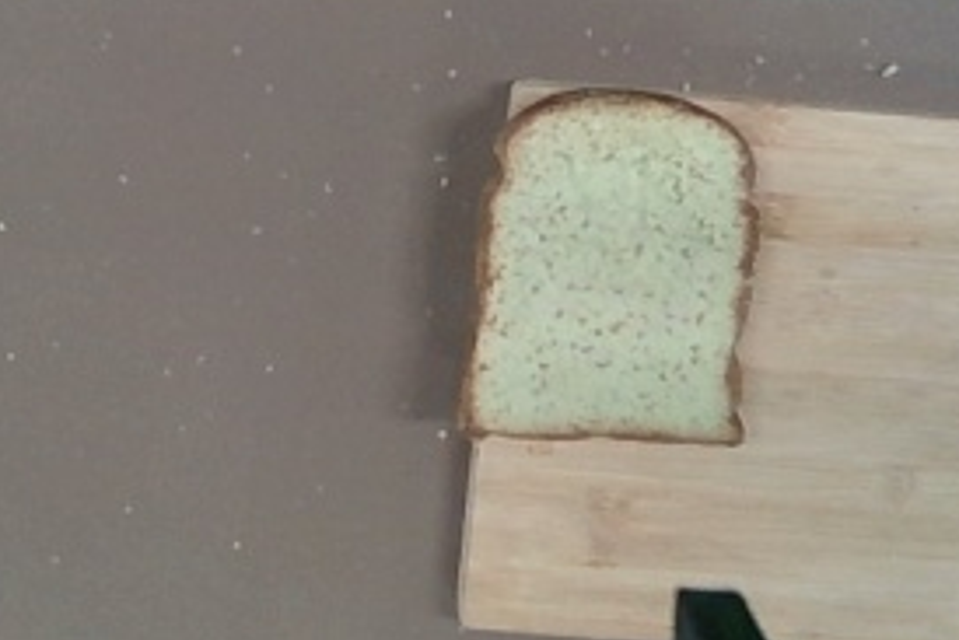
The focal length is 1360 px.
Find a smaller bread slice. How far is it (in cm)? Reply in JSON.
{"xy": [621, 208], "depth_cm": 52.4}
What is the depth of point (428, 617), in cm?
59.3
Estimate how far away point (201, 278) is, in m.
0.563
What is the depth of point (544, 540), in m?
0.571
